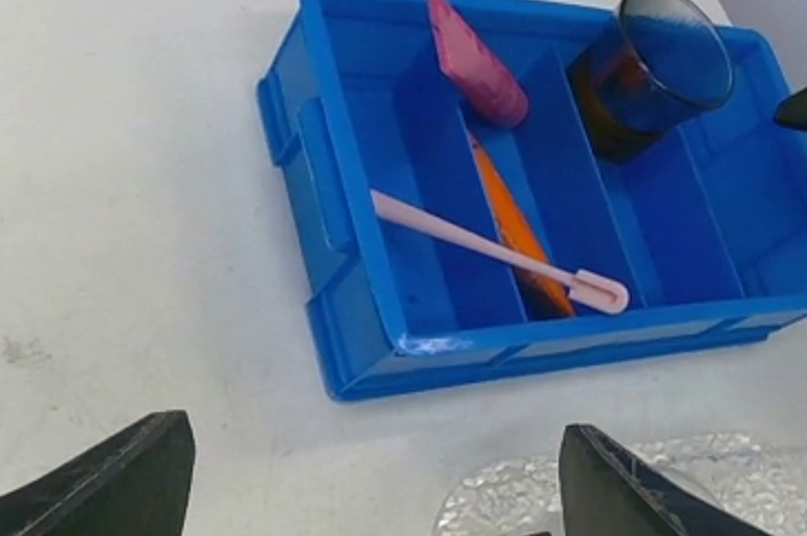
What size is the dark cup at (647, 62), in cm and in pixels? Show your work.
Actual size ≈ 9.0 cm
Endpoints: (578, 103), (712, 25)
Size in pixels = √((712 - 578)² + (103 - 25)²) = 155 px
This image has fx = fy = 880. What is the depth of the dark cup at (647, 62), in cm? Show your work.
Depth = focal length × actual size / size in pixels = 880 × 9.0 / 155 = 51.1 cm
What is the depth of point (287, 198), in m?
0.465
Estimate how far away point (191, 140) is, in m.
0.452
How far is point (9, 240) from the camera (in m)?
0.392
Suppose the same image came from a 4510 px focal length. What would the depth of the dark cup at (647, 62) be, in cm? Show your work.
Depth = focal length × actual size / size in pixels = 4510 × 9.0 / 155 = 261.9 cm
